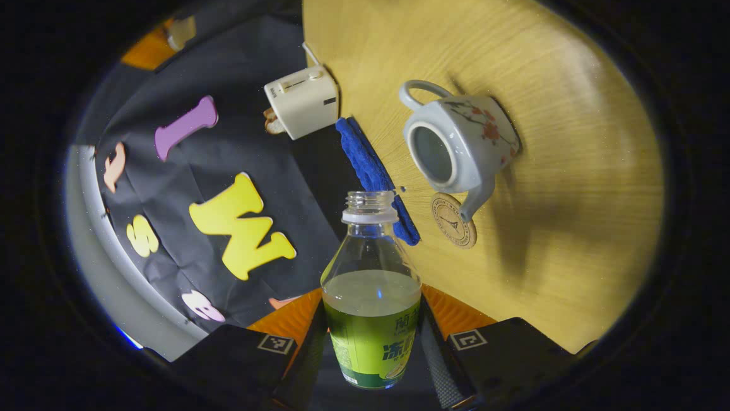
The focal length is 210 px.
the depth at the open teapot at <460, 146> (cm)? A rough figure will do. 7 cm
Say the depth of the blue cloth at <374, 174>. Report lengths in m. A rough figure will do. 0.41 m
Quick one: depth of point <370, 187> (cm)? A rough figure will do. 48 cm
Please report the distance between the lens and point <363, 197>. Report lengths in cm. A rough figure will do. 10 cm
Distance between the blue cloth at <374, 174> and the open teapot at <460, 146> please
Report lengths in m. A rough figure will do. 0.34 m
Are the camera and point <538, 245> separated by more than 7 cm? Yes
